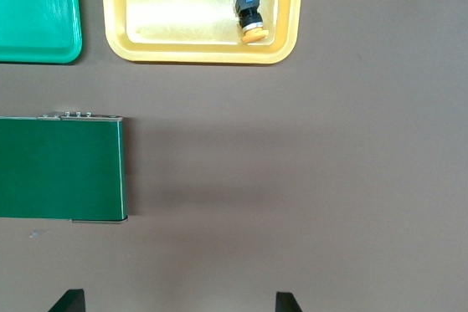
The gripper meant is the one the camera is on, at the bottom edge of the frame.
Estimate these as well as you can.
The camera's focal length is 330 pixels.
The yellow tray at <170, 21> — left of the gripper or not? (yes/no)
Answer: yes
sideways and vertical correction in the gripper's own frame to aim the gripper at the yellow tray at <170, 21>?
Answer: left by 3.5 cm; up by 25.4 cm
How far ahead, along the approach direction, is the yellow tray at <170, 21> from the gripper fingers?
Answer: about 33.0 cm
